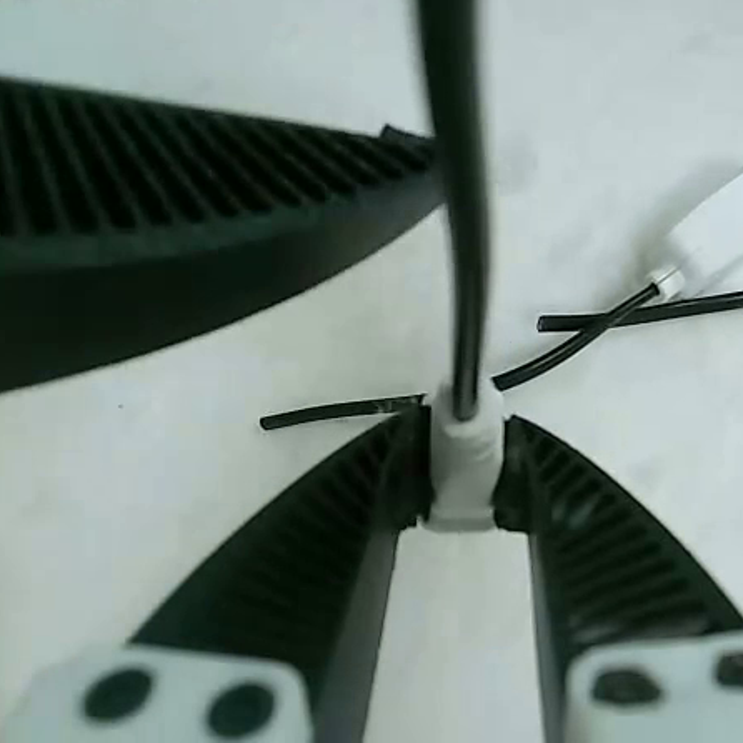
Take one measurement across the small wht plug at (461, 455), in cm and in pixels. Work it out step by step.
Physical size: about 1.3 cm
Opposite edges: (429, 455), (503, 456)
Size in the image = sqrt((503 - 429)^2 + (456 - 455)^2) = 74 px
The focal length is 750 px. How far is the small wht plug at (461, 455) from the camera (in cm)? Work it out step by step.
Distance = focal length * physical size / size in the image = 750 * 1.3 / 74 = 13.2 cm
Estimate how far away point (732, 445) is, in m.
0.218
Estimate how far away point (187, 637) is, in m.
0.082
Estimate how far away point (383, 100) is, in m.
0.317
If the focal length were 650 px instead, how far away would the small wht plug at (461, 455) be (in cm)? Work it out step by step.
Distance = focal length * physical size / size in the image = 650 * 1.3 / 74 = 11.4 cm
